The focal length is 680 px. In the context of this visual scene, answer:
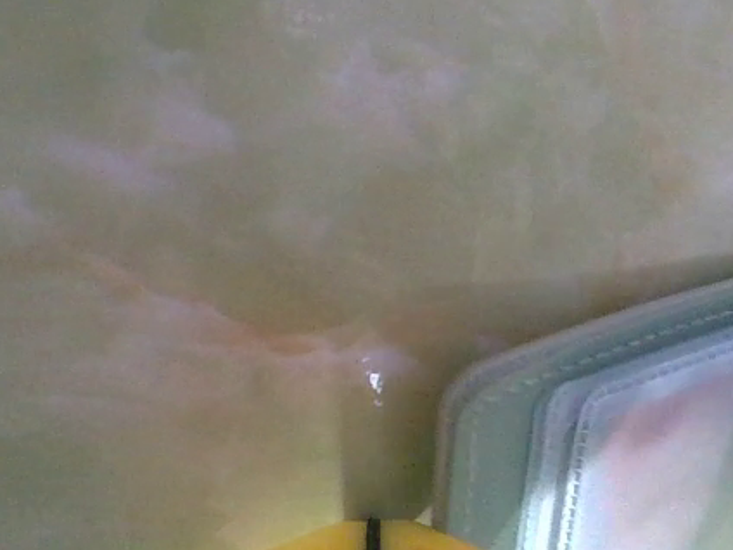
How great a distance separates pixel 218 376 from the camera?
0.073 m

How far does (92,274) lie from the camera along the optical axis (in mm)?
64

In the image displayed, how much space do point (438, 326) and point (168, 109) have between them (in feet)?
0.131

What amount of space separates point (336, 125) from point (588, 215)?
0.120 feet

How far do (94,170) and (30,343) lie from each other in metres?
0.018

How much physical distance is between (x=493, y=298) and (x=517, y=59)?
2.8 centimetres

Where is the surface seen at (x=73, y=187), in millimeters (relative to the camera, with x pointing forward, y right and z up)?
(61, -26, 8)

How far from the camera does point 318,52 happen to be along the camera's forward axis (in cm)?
6.5

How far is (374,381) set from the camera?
82 millimetres

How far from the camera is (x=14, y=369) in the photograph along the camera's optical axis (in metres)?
0.064

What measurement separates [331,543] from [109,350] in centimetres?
3.6

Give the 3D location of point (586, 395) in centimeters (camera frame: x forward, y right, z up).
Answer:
(8.5, 2.8, -1.5)

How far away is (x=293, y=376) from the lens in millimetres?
77

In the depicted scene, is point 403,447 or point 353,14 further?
point 403,447

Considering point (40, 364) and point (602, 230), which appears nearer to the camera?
point (40, 364)

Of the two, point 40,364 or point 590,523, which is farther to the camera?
point 590,523

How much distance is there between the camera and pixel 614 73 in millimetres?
80

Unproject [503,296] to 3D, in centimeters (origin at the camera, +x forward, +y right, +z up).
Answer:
(8.5, 1.7, -0.3)

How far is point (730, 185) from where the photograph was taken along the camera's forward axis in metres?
0.095

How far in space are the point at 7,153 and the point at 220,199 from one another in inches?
0.73

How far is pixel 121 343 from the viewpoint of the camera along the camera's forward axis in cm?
6.8
